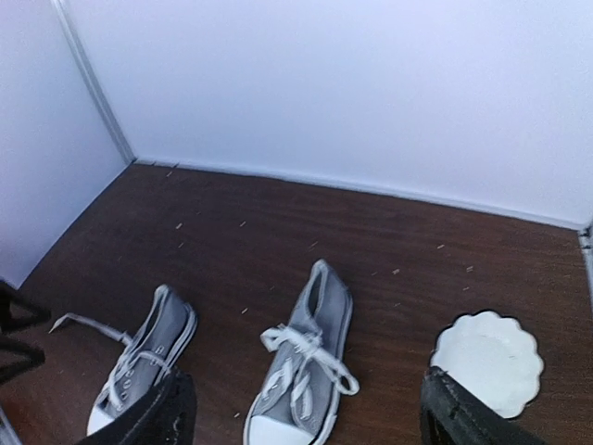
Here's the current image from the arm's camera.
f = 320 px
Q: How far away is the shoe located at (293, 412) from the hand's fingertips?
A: Measured at the fingertips, my distance to the shoe located at (293, 412) is 9.2 inches.
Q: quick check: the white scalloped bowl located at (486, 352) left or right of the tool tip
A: Horizontally, the white scalloped bowl is offset from the gripper to the right.
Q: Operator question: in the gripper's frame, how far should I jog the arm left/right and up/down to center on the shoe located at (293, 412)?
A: The in-plane displacement from the gripper axis to the shoe located at (293, 412) amounts to 0.4 inches left and 8.0 inches down.
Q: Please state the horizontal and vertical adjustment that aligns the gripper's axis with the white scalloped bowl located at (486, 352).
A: The alignment correction needed for the white scalloped bowl located at (486, 352) in the end effector's frame is 8.5 inches right and 7.0 inches down.
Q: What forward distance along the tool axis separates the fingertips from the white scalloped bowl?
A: Depth-wise, along the approach, the white scalloped bowl lies in front of the fingers by 6.0 inches.
